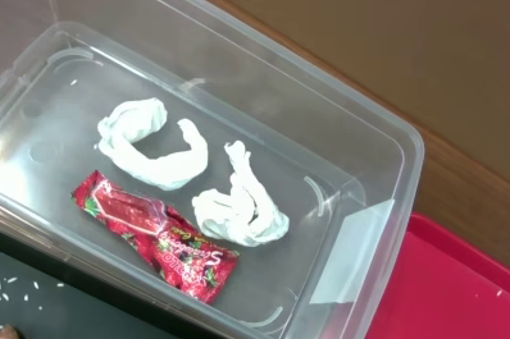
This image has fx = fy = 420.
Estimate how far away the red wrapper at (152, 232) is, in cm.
32.6
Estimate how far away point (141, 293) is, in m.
0.312
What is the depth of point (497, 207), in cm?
42.8
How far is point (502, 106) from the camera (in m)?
0.373
